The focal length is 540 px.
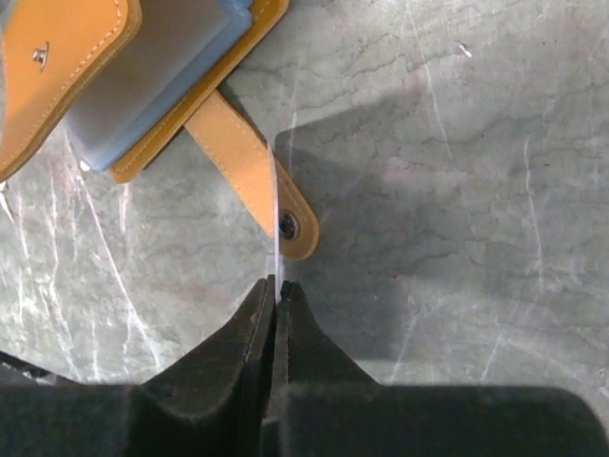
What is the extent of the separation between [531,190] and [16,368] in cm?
36.5

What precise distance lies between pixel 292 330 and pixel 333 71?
76 mm

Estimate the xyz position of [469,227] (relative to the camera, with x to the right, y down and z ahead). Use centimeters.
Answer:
(4.3, 0.0, 14.1)

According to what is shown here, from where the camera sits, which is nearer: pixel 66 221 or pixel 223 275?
pixel 223 275

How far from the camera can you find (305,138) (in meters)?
0.159

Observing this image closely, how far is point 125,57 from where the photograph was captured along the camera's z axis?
0.533ft

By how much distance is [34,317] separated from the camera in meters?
0.319

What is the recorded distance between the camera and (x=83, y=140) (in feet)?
0.617

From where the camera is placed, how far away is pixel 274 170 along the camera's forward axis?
0.164 m

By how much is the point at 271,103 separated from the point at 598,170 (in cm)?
9.0

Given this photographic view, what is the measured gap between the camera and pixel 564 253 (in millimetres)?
130

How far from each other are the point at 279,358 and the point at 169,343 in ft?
0.551

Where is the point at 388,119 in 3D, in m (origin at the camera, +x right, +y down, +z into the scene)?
(0.022, -0.029, 0.142)

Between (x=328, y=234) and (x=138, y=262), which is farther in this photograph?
(x=138, y=262)

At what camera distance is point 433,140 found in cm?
13.7

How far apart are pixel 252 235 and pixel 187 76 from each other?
0.059 metres

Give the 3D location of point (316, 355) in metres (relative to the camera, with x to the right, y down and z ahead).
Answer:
(0.002, 0.021, 0.090)

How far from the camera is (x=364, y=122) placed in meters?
0.146

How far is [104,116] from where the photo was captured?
17.7cm

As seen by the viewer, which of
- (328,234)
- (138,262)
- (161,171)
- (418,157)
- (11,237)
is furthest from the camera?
(11,237)

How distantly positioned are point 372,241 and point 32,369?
0.295 m

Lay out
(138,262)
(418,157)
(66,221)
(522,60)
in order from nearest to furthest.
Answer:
(522,60)
(418,157)
(138,262)
(66,221)

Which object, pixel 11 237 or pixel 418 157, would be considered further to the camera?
pixel 11 237
